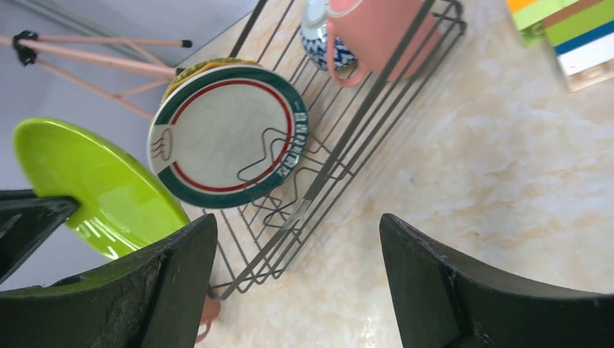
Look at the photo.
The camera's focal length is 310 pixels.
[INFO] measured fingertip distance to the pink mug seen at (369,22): 21.1 cm.
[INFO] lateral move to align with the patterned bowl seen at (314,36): 1.4 cm to the right.
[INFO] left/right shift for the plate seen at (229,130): 9.1 cm to the left.
